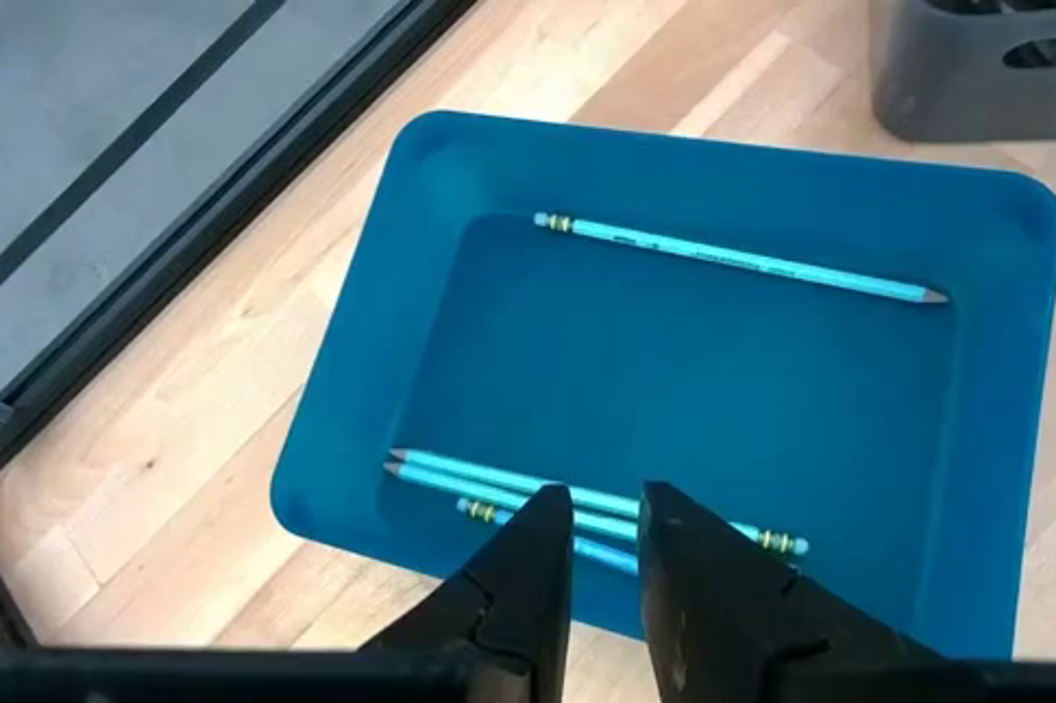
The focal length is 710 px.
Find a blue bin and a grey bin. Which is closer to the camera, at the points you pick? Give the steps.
Blue bin: pixel (602, 366), depth ≈ 32.5 cm
Grey bin: pixel (993, 68), depth ≈ 27.3 cm
Compare the depths: 27.3 < 32.5
Closer: grey bin
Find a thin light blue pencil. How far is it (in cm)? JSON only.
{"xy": [808, 273], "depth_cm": 31.0}
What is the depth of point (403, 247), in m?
0.322
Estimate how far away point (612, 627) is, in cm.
23.7
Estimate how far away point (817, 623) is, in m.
0.063
